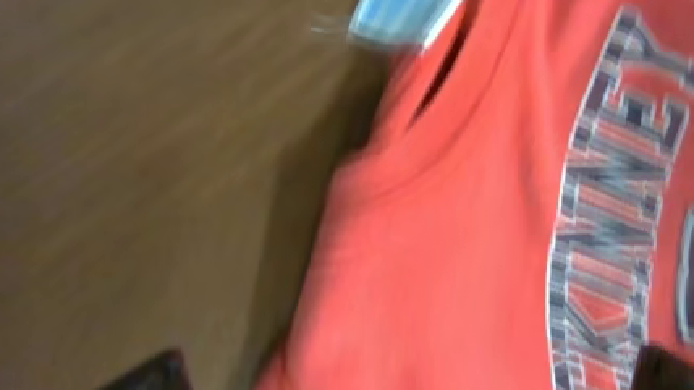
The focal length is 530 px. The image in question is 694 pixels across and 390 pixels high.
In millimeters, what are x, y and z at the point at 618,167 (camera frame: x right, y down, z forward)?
(109, -11, 199)

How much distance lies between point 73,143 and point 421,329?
0.144 meters

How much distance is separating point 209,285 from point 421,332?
3.18 inches

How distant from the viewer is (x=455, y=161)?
19.8cm

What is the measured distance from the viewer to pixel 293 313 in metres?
0.201

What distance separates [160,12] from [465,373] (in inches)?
6.96

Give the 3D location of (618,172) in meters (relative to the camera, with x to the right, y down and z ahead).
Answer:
(0.109, -0.009, 0.199)

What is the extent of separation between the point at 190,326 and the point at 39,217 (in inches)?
2.59

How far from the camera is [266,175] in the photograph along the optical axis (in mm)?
201

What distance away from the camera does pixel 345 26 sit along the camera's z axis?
7.89 inches

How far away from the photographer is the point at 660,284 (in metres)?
0.199

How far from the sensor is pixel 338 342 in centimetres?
19.9

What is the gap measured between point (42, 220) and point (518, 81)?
0.599ft

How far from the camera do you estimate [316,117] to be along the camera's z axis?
201 millimetres

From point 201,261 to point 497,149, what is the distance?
119mm

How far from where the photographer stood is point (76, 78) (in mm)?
202

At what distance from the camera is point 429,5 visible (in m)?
0.200

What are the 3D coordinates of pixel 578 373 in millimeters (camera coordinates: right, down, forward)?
(92, 71, 199)
